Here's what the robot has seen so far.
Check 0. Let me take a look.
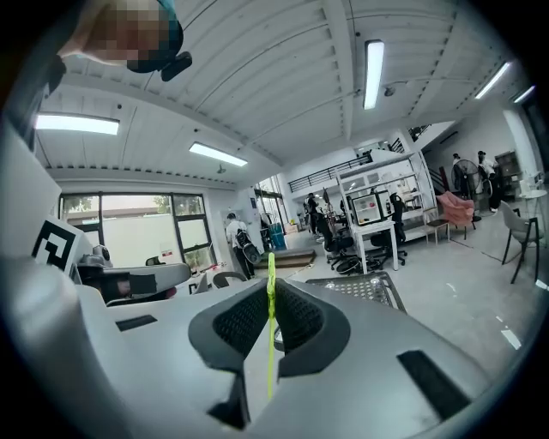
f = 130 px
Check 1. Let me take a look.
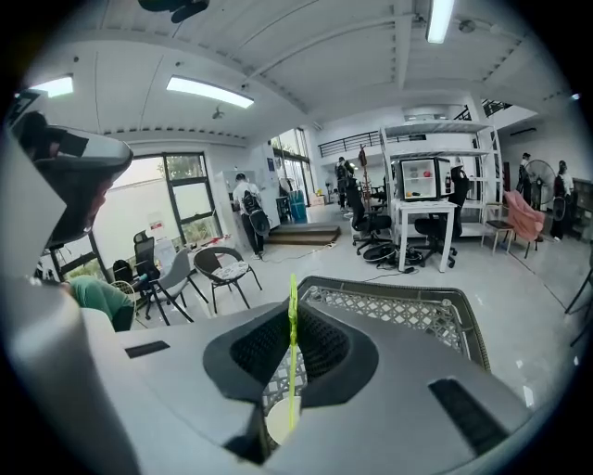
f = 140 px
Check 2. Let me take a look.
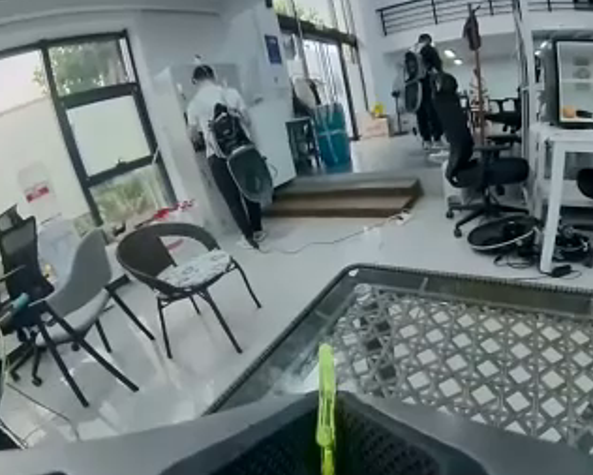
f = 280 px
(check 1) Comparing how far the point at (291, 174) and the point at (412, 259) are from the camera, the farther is the point at (291, 174).
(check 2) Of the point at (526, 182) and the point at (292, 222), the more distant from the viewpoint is the point at (292, 222).
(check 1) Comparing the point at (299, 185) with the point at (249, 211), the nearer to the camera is the point at (249, 211).
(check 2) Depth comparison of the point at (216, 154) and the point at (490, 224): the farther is the point at (216, 154).
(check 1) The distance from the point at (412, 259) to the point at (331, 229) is 158cm.
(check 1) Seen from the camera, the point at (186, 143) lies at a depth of 215cm.
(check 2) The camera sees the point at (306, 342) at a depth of 43cm.
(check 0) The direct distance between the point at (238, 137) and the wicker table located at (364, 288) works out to 258cm.
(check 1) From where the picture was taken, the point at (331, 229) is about 273cm away.
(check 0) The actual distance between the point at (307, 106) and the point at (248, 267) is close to 341cm.
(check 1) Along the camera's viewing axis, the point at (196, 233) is 270cm out.
